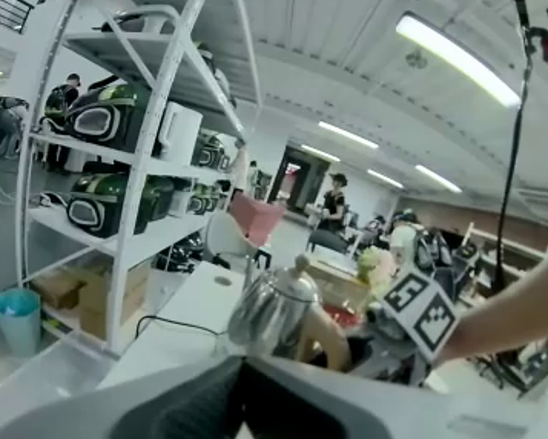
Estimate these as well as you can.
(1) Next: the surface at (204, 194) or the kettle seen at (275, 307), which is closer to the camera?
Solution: the kettle seen at (275, 307)
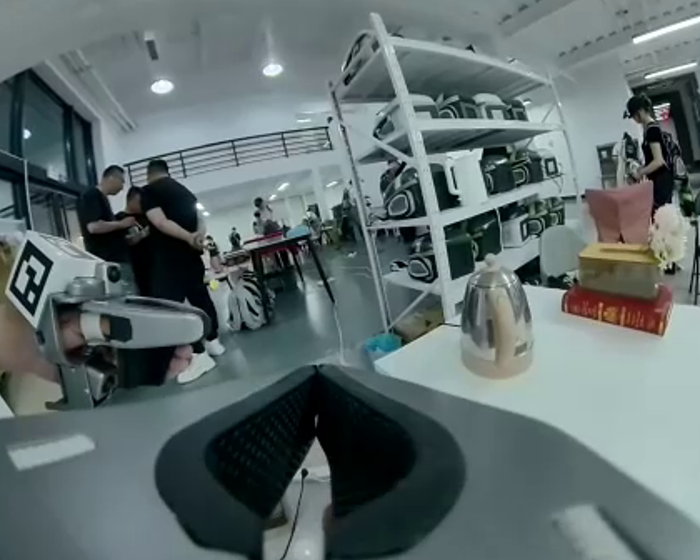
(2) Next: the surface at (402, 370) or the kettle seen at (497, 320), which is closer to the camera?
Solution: the kettle seen at (497, 320)
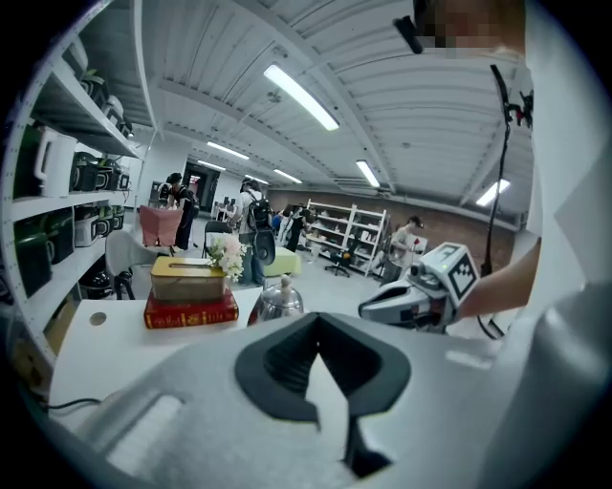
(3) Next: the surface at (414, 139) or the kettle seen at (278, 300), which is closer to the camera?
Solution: the kettle seen at (278, 300)
